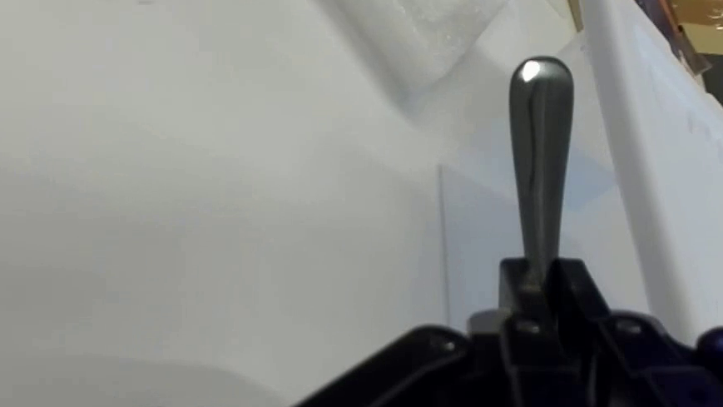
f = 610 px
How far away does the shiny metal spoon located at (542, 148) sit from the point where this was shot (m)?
0.17m.

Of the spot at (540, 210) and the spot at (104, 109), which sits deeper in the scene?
The spot at (104, 109).

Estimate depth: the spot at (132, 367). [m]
0.19m.

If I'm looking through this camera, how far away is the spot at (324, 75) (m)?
0.31m.

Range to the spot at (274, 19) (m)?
0.30m.

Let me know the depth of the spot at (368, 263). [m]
0.28m.

